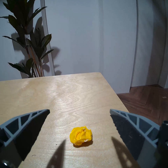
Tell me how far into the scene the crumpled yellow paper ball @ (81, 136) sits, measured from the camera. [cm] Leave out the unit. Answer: 14
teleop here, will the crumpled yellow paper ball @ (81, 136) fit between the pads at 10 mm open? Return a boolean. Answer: false
